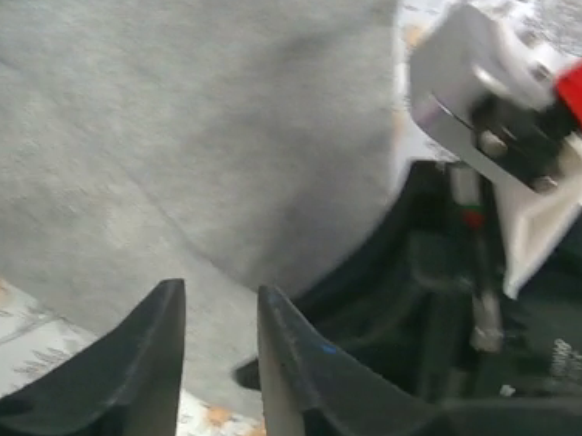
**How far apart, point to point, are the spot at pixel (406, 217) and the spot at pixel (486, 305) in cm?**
4.4

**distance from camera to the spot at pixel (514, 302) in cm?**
19.6

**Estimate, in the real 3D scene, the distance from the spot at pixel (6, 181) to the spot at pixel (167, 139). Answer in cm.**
6.5

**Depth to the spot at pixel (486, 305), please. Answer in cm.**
19.2

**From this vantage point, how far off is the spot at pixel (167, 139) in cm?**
24.0

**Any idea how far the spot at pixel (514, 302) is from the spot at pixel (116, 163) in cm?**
14.8

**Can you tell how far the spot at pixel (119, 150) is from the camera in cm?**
22.8

